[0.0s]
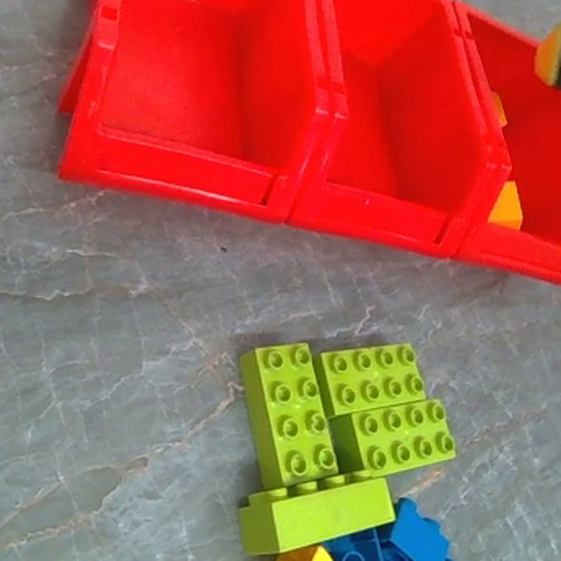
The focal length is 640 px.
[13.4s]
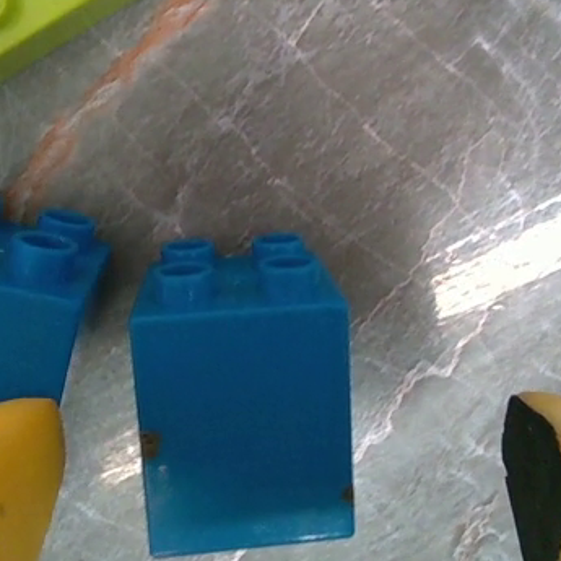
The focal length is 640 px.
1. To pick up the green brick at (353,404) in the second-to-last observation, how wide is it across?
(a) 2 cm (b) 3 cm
(b) 3 cm
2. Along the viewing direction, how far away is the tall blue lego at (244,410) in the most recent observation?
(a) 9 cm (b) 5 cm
(a) 9 cm
